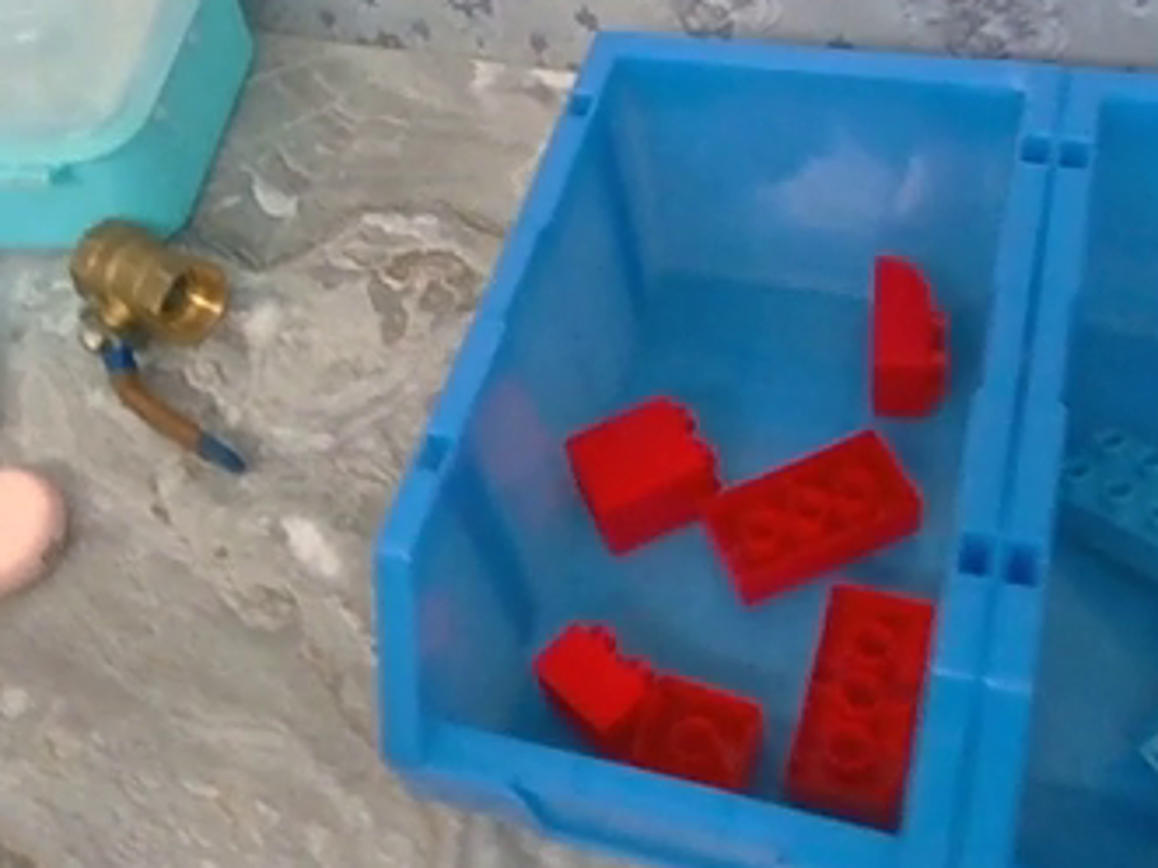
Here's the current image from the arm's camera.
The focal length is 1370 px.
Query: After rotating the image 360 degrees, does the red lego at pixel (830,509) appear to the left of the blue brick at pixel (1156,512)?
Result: yes
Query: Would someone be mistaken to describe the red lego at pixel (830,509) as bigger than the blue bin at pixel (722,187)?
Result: yes
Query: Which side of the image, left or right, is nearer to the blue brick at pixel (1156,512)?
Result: right
